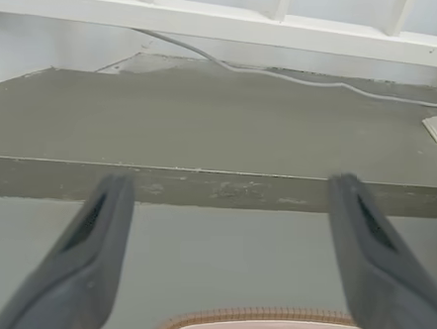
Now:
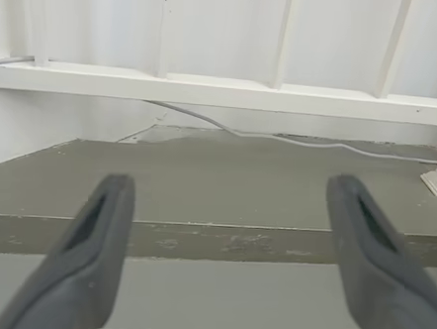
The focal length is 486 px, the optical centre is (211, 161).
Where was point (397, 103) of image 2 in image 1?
[410, 42]
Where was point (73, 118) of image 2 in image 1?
[48, 44]
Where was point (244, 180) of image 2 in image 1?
[237, 121]
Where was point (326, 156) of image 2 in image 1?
[325, 95]
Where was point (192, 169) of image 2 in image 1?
[180, 107]
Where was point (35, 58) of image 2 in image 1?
out of view
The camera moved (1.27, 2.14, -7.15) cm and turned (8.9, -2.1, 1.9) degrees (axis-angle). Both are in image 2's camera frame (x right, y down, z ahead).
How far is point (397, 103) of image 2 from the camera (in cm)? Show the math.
In image 1: (410, 42)
Lens distortion: small
With the camera's turn undone = (410, 42) rotated by (-8.9, 2.1, -1.9) degrees = (423, 112)
Disparity in x = 423 − 397 = 26 px
Pixels from centre = 423 − 211 = 212 px
Depth = (focal length × move right − pixels from centre × move ahead) ÷ disparity = (486 × 1.27 − 212 × (-7.15)) ÷ 26 = (617.22 − (-1515.8)) ÷ 26 = 2133.02 ÷ 26 = 82.0 cm
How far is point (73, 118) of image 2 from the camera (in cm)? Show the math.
In image 1: (48, 44)
Lens distortion: small
With the camera's turn undone = (48, 44) rotated by (-8.9, 2.1, -1.9) degrees = (69, 127)
Disparity in y = 127 − 118 = 9 px, too small to triangulate
Depth ≈ 90.4 cm
